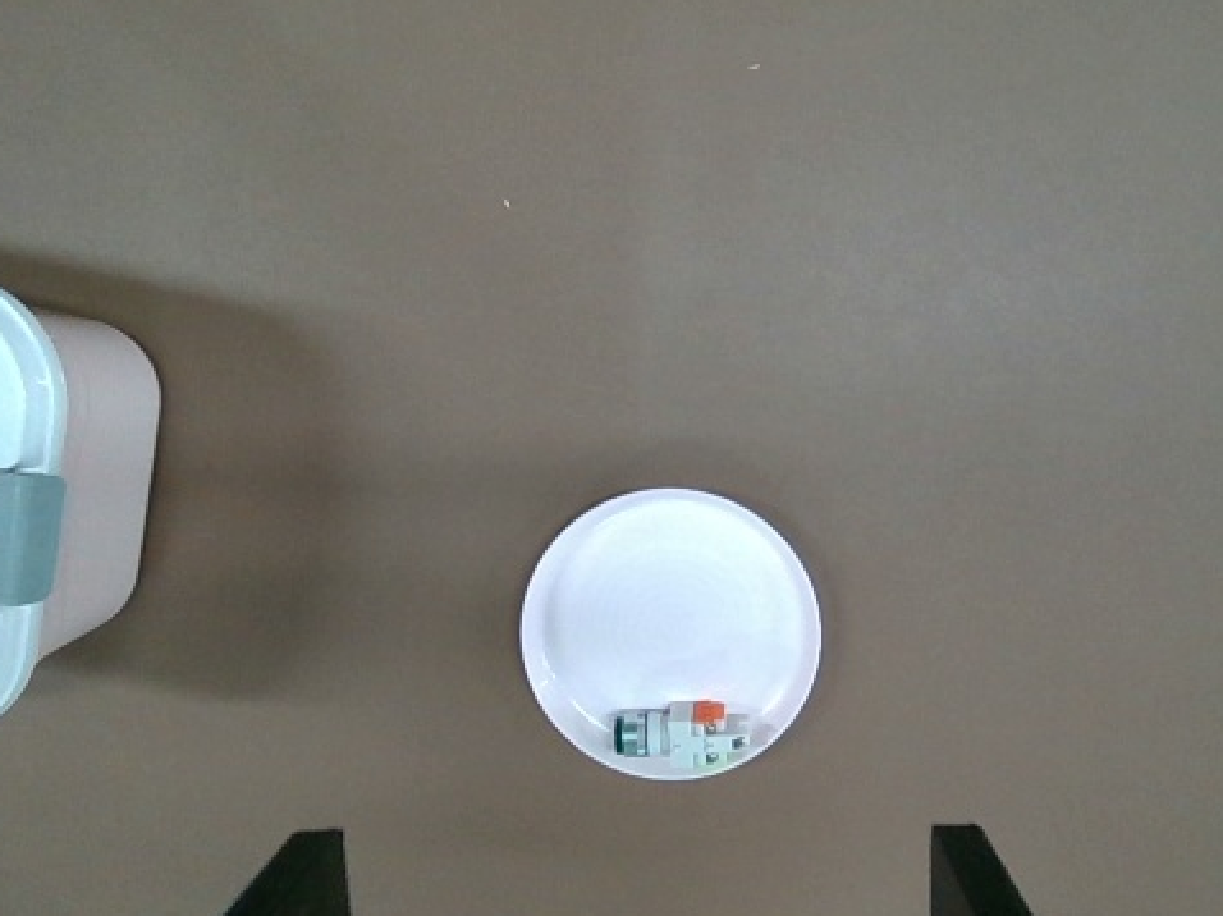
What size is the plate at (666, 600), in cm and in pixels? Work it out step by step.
Physical span ≈ 18.3 cm
Edge pixels: (523, 634), (820, 634)
Apparent span = 820 − 523 = 297 px
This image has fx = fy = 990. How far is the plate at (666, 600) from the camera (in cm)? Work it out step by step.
Distance from the camera = focal length × physical span ÷ apparent span = 990 × 18.3 ÷ 297 = 61.0 cm
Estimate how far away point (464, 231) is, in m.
0.600
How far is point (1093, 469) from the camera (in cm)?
60.4
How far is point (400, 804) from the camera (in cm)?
64.7
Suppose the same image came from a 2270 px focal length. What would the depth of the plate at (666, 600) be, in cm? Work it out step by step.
Distance from the camera = focal length × physical span ÷ apparent span = 2270 × 18.3 ÷ 297 = 139.9 cm
